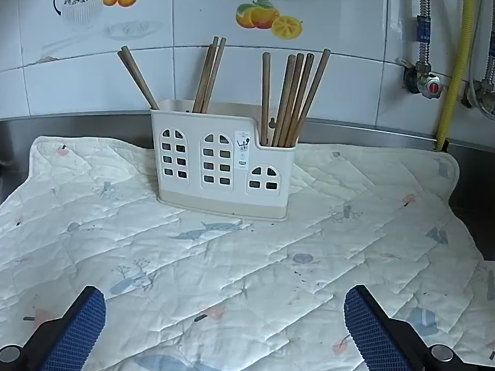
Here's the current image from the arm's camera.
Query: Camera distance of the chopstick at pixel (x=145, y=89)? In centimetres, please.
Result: ~39 centimetres
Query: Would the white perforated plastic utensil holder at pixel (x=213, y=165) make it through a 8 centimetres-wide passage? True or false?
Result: false
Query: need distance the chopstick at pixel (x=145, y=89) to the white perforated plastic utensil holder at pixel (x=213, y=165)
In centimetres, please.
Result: ~14 centimetres
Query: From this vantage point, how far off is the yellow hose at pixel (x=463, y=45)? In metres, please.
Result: ~0.33 metres
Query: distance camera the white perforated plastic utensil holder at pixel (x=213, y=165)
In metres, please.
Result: ~0.41 metres
